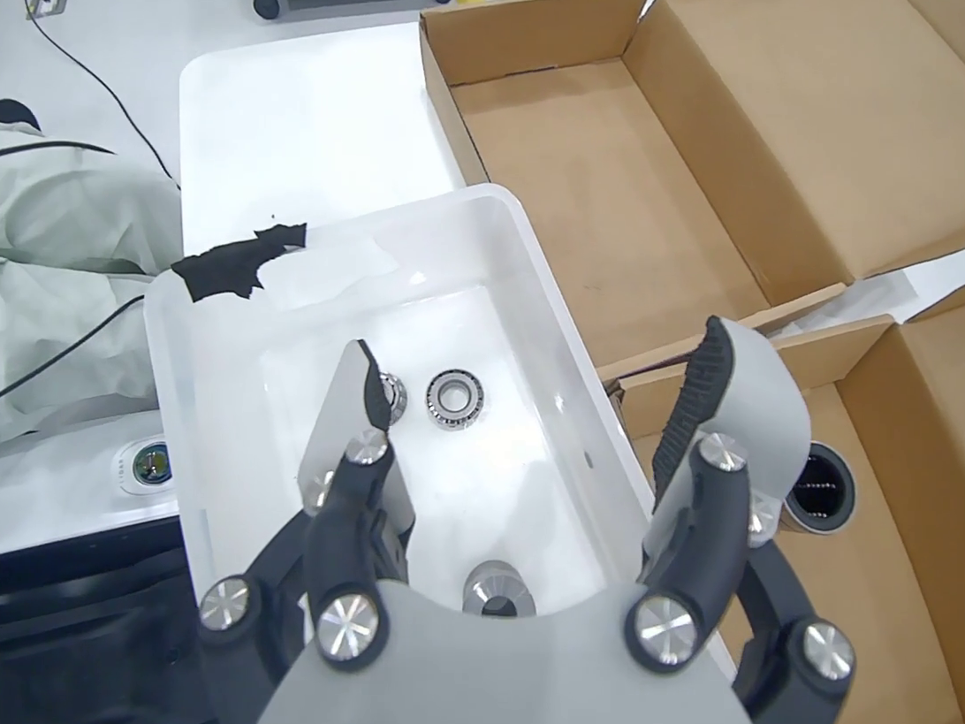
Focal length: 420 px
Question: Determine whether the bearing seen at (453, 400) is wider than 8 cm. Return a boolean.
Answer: false

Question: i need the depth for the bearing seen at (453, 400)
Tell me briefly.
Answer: Somewhere near 28.5 cm.

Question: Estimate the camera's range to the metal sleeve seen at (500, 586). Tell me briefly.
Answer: 21.2 cm.

